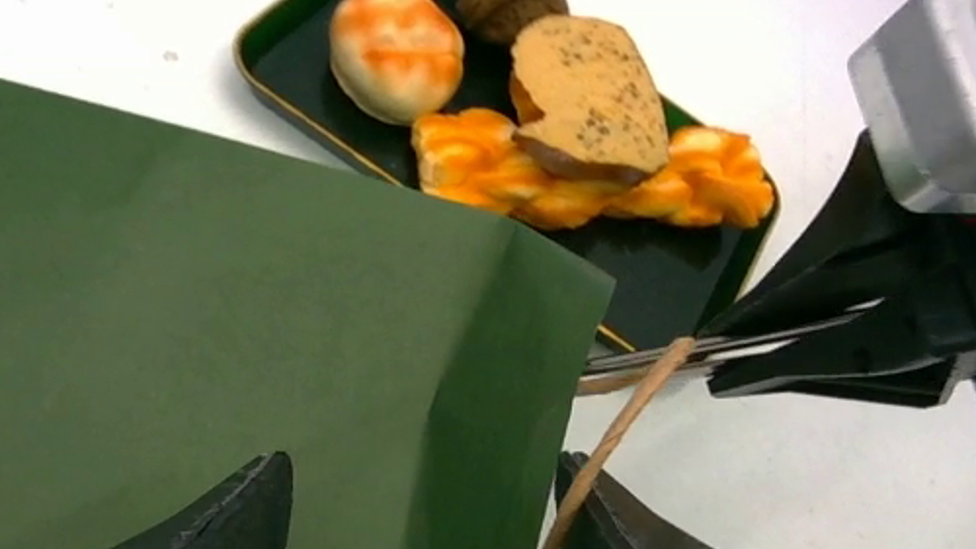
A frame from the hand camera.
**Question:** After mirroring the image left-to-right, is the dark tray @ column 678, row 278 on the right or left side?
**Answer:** left

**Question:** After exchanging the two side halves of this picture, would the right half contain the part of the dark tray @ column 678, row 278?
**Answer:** no

